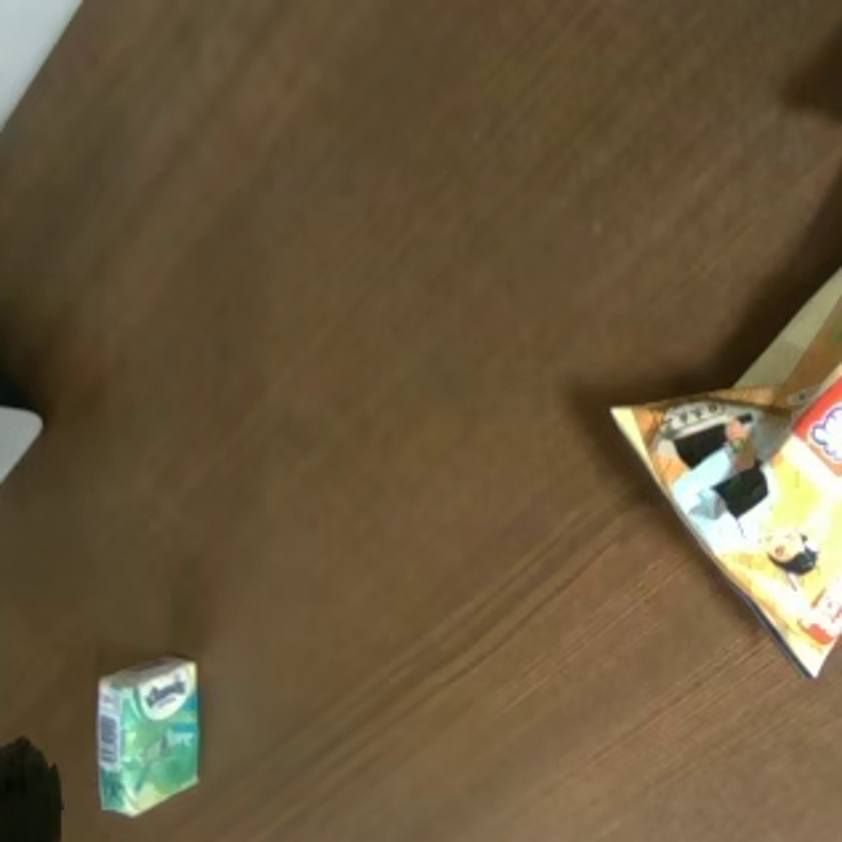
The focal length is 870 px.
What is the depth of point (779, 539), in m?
0.34
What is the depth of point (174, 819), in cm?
52.0
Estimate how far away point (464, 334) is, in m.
0.42
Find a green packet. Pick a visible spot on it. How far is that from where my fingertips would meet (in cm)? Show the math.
Where the fingertips would meet: at (465, 796), depth ≈ 9.5 cm
Green packet: at (150, 718), depth ≈ 47.2 cm
Forward = object depth - fingertip depth = 47.2 - 9.5 = 37.7 cm
Right of the fingertips ≈ -17.3 cm
Down from the fingertips ≈ 9.6 cm
Straight-line distance = √(forward² + right² + down²) = √(37.7² + (-17.3)² + 9.6²) = 42.6 cm
